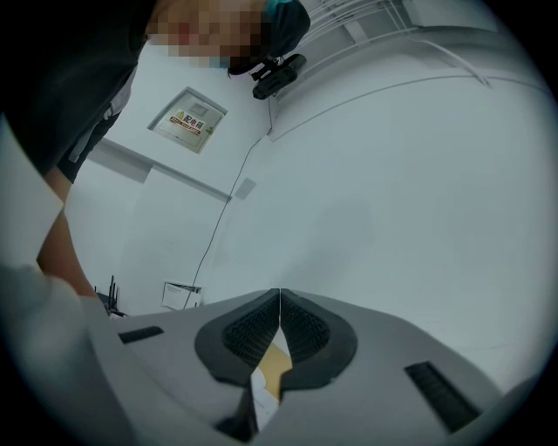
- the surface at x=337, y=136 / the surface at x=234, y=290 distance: 111.0 centimetres
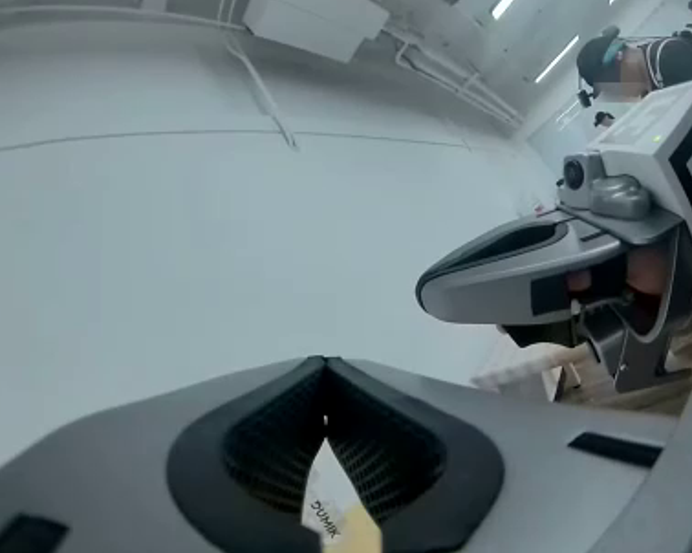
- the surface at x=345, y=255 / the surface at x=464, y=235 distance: 103.3 centimetres
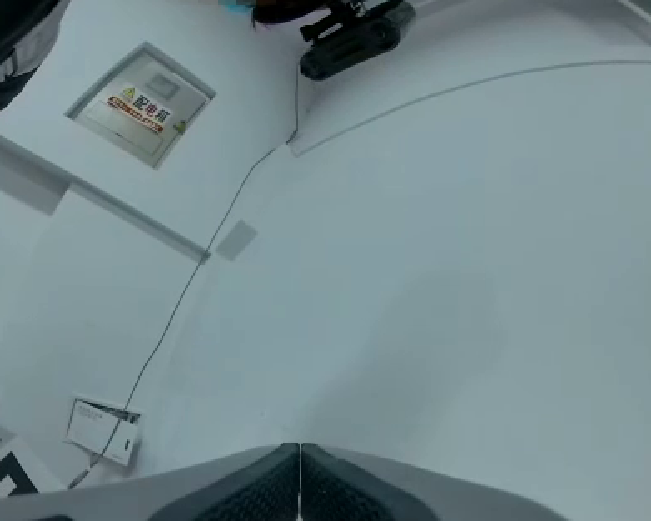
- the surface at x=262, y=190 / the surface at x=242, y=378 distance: 90.2 centimetres
